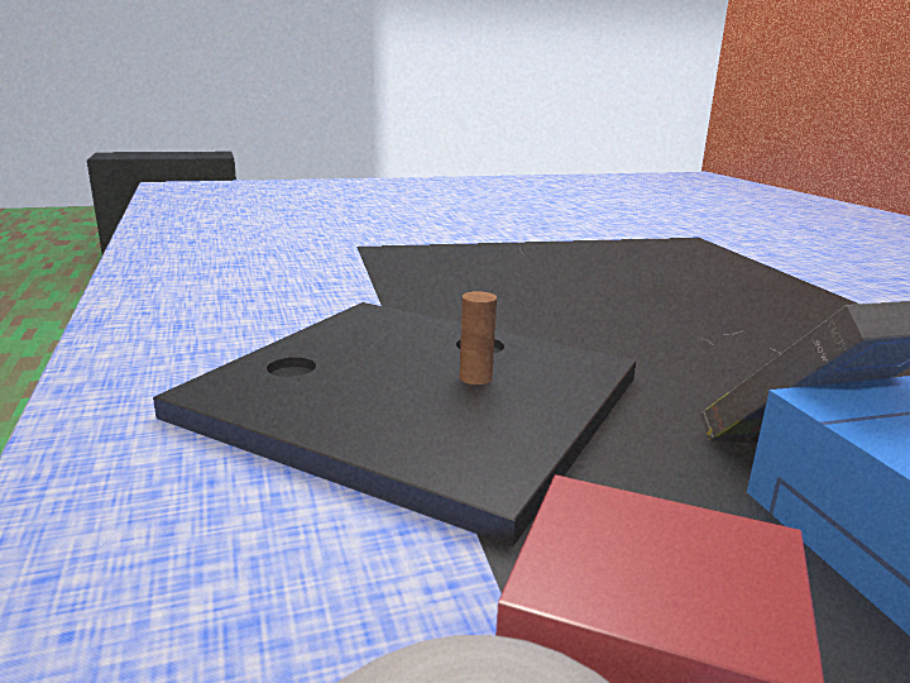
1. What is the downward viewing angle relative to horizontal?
22°
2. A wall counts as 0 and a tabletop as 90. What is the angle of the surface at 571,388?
90°
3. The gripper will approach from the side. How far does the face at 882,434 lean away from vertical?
90°
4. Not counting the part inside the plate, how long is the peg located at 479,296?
4 cm
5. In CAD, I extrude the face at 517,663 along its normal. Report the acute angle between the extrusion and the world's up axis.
23°
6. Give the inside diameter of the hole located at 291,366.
2 cm
